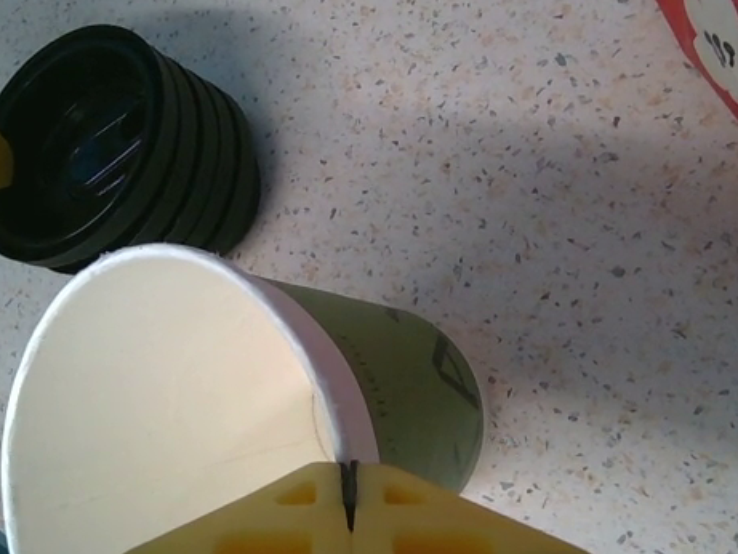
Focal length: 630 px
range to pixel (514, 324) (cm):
21
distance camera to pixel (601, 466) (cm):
19
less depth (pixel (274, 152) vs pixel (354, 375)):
pixel (354, 375)
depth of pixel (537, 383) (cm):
20
